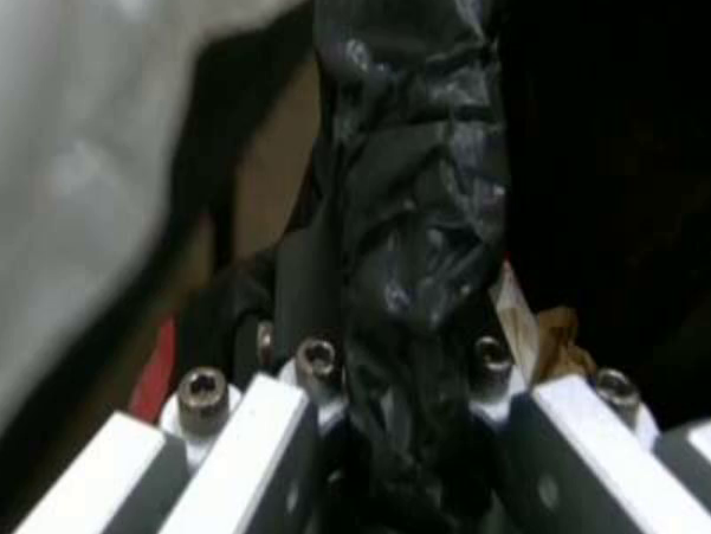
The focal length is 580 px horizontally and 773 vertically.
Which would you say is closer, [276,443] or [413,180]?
[276,443]

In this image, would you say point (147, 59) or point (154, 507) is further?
point (147, 59)

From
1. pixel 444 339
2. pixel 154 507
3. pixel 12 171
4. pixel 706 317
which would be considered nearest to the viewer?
pixel 154 507

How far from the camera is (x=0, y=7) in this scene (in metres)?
0.107

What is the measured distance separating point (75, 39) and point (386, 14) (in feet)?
0.237

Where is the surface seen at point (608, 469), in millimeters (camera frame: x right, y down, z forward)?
(32, 19, 78)

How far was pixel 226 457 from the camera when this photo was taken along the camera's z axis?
0.261 feet

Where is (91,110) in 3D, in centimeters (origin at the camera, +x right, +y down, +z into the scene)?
(-6.9, -3.0, 14.4)

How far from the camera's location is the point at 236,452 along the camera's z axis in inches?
3.15

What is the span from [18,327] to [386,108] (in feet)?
0.345

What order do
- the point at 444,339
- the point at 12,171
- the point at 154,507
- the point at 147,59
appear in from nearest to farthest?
1. the point at 154,507
2. the point at 444,339
3. the point at 12,171
4. the point at 147,59

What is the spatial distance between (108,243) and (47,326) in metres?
0.026

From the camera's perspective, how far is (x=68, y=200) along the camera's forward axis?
147 mm

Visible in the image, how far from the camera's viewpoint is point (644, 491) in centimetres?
7.5

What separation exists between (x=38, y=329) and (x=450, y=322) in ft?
0.379

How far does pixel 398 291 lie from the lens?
101 millimetres

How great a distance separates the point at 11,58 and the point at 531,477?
0.115 m

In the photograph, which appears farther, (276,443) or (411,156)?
(411,156)

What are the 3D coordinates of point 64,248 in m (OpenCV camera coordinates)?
(-0.079, -0.004, 0.152)

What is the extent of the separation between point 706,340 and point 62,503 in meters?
0.221

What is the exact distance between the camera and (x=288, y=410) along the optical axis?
0.287 feet

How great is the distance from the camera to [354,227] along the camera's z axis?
0.106 metres

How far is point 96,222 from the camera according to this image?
0.532ft
